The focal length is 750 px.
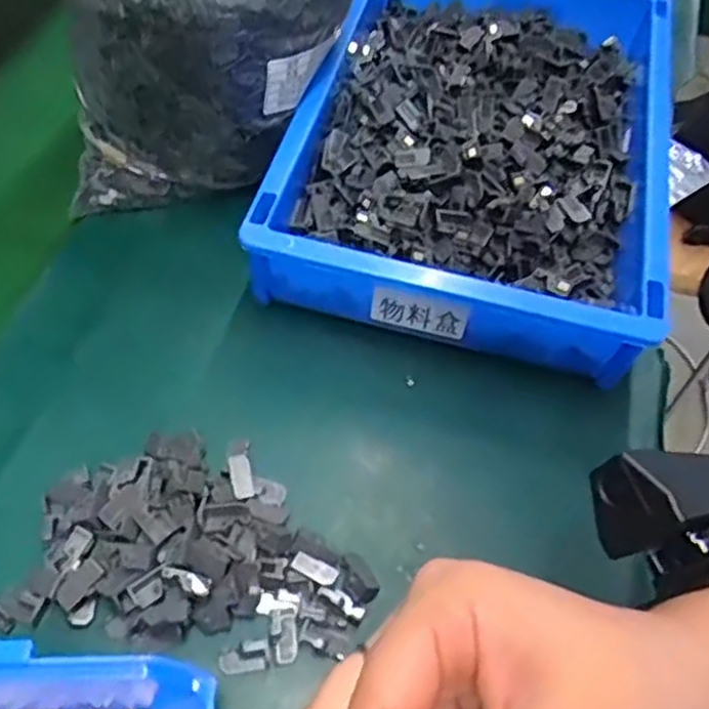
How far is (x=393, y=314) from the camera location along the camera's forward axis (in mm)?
400

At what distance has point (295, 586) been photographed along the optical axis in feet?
1.081

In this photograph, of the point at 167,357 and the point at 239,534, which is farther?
the point at 167,357

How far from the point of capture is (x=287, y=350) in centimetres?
41.7

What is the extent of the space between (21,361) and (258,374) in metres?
0.123

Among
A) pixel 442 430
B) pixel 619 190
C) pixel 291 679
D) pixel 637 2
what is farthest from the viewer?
pixel 637 2

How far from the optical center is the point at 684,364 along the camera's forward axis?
1.342m

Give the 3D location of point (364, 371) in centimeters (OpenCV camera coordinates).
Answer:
(0.5, 0.9, 41.1)

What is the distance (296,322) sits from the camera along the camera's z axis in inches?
16.64

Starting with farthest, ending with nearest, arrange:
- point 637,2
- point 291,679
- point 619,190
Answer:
point 637,2 > point 619,190 > point 291,679

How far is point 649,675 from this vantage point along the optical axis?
0.643 ft

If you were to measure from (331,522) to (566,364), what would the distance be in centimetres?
14.8

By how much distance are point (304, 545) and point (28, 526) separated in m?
0.131

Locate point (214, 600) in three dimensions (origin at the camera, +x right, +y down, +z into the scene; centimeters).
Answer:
(-6.1, 10.7, 32.4)

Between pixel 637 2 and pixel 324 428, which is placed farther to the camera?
pixel 637 2

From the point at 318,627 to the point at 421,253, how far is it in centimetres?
19.8

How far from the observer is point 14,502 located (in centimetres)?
35.2

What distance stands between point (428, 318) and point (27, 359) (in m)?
0.210

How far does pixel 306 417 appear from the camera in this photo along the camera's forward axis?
397 mm

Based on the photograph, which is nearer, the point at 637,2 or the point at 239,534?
the point at 239,534

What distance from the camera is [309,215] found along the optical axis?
0.421 meters

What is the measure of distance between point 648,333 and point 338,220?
171 millimetres

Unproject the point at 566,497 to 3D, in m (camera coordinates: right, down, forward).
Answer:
(0.104, 0.071, 0.375)
